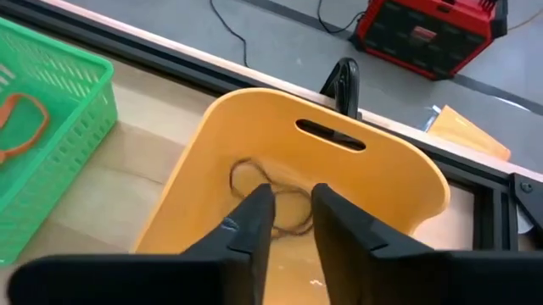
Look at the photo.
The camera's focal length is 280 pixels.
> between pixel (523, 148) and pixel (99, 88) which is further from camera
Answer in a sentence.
Pixel (523, 148) lies farther out.
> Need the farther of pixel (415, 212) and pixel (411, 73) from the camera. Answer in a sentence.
Pixel (411, 73) sits farther back.
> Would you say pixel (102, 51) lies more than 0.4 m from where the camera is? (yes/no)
No
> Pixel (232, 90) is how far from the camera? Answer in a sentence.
That's 0.235 m.
